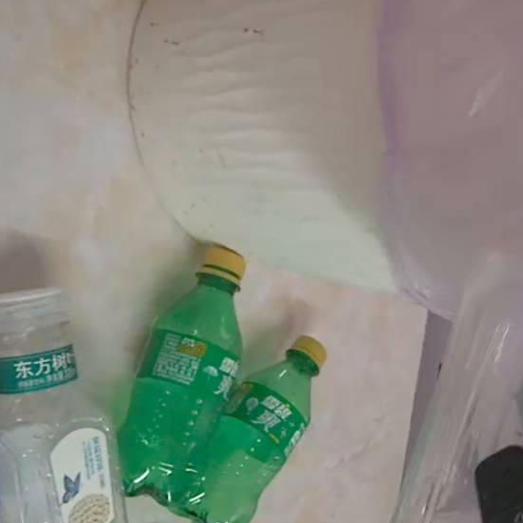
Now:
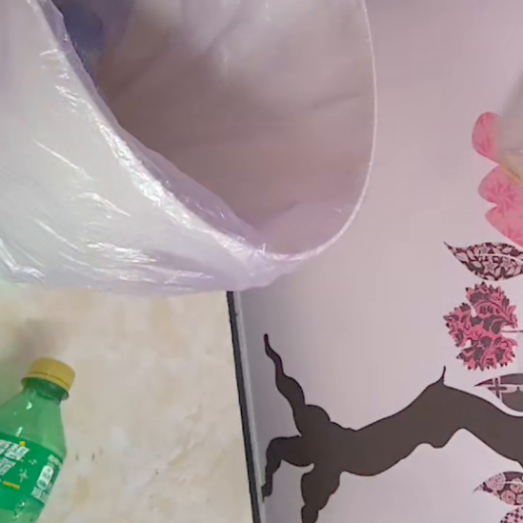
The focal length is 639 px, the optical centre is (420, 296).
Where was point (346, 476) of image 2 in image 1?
hidden
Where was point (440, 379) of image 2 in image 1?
out of view
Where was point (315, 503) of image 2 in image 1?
out of view
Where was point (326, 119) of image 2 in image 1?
out of view
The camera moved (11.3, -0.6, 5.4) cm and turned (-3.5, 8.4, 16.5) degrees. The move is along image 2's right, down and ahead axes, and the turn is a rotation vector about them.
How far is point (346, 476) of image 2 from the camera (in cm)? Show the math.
Match in image 1: hidden, so can't triangulate
Estimated depth ≈ 74.4 cm
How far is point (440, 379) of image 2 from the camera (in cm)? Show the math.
Match in image 1: out of view, so can't triangulate
Estimated depth ≈ 69.3 cm
